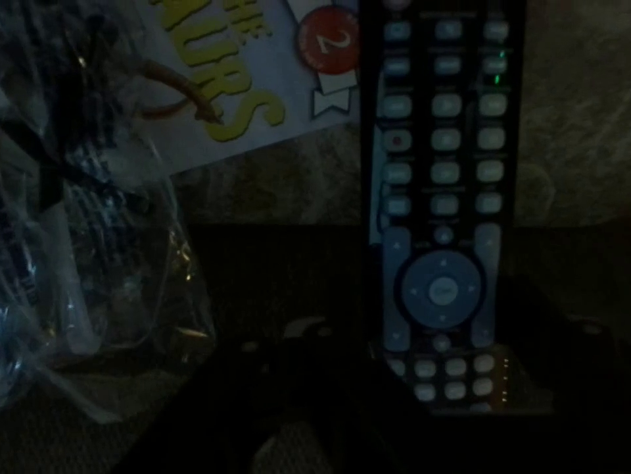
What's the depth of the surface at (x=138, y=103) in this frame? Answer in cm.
around 18.8 cm

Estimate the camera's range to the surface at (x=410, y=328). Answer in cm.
around 15.1 cm

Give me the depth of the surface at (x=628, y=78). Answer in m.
around 0.186 m

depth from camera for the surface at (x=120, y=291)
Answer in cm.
around 18.0 cm

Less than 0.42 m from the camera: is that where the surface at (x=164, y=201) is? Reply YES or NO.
YES

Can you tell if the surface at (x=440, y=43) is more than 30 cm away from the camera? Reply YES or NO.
NO

